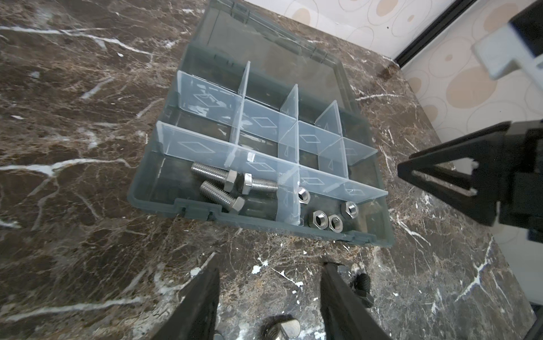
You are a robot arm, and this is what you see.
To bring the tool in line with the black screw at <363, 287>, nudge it right.
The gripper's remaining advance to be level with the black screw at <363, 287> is 0.092 meters.
